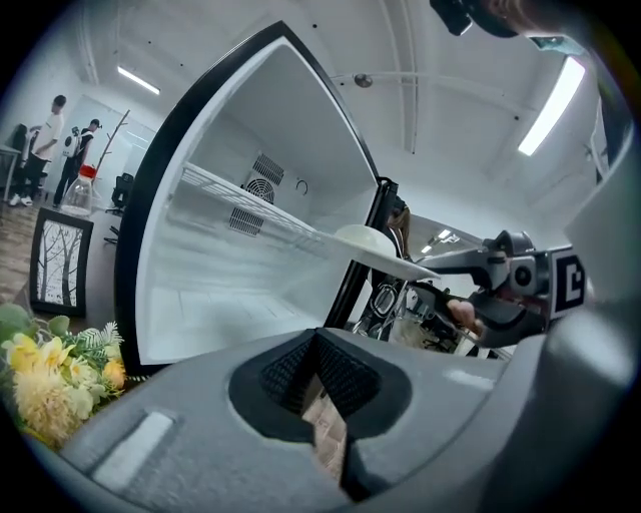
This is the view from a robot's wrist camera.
Tell me the distance from the viewpoint to pixel (301, 203). Measure in centimetres. Return JSON.
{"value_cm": 47.2}
Pixel (444, 166) or pixel (312, 249), which one's closer? Return JSON.
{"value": "pixel (312, 249)"}
How far is pixel (263, 311) from where the picture was taken in centimetres? Return JSON.
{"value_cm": 32.1}
Depth-wise, pixel (414, 165) or pixel (241, 339): which comes first? Return JSON.
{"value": "pixel (241, 339)"}
How far back from the lens is pixel (316, 164) in centimetres? Return JSON.
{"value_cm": 36.8}
Next, the distance between pixel (241, 339) and pixel (263, 311). Measure in centimetres. Return JSON.
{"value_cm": 11.1}
